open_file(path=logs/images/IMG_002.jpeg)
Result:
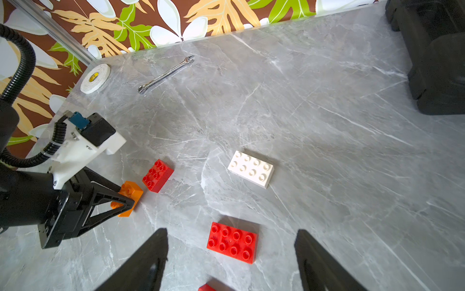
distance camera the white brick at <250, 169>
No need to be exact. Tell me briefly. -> The camera is 0.25 m from the white brick at <250, 169>.
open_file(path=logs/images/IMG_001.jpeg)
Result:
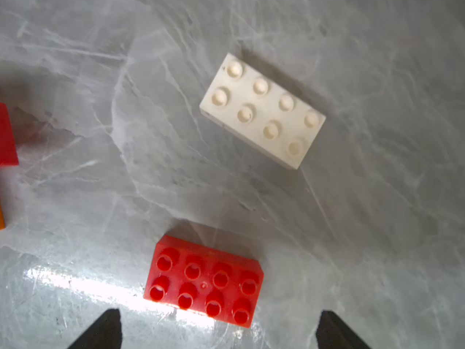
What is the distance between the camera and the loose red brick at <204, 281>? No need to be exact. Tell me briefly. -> About 0.14 m from the camera.
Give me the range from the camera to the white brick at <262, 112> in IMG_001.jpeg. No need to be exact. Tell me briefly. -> I'd estimate 0.13 m.
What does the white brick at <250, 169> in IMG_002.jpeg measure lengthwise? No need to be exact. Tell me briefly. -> I make the white brick at <250, 169> in IMG_002.jpeg about 0.07 m.
